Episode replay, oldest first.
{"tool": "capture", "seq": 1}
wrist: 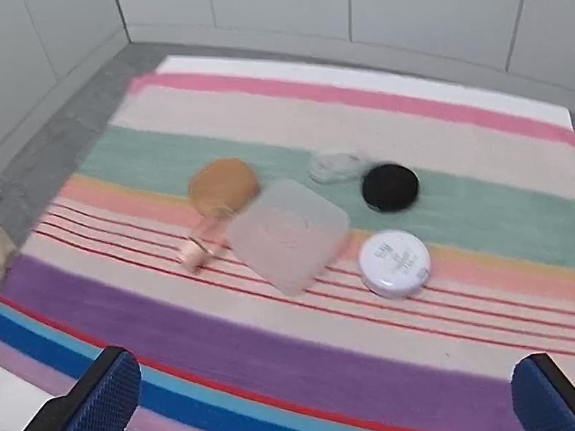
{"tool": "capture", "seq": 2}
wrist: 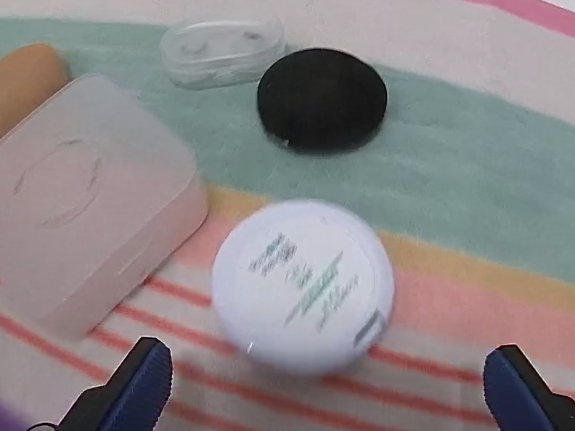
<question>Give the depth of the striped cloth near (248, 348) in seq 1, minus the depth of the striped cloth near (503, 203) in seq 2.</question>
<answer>159 millimeters</answer>
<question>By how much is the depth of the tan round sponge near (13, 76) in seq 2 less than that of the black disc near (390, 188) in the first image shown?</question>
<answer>229 millimeters</answer>
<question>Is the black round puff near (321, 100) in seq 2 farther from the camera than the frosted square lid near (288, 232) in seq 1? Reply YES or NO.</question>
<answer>NO</answer>
